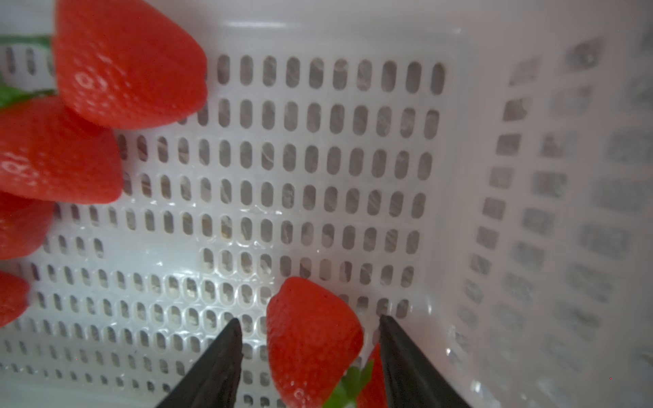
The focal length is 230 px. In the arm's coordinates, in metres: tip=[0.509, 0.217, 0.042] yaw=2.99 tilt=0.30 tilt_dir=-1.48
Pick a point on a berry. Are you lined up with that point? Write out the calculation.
Berry: pixel (313, 338)
Going straight down, the gripper lands at: (314, 331)
Offset right in the image ≈ 0.000 m
Offset up in the image ≈ 0.012 m, ignoring height (the point only appears below the landing spot because of the viewpoint)
Image right, in the arm's axes = (cos(yaw), sin(yaw)) = (cos(2.99), sin(2.99)) = (-0.989, 0.151)
Image up, in the arm's axes = (-sin(yaw), cos(yaw)) = (-0.151, -0.989)
Move = offset right · image right + offset up · image up = 0.000 · (-0.989, 0.151) + 0.012 · (-0.151, -0.989) = (-0.002, -0.012) m
Goal = tip + move = (0.509, 0.217) + (-0.002, -0.012) = (0.507, 0.205) m
Length of the move = √((-0.002)² + (-0.012)²) = 0.012 m
Lined up (within 0.02 m)? 0.012 < 0.02, so yes
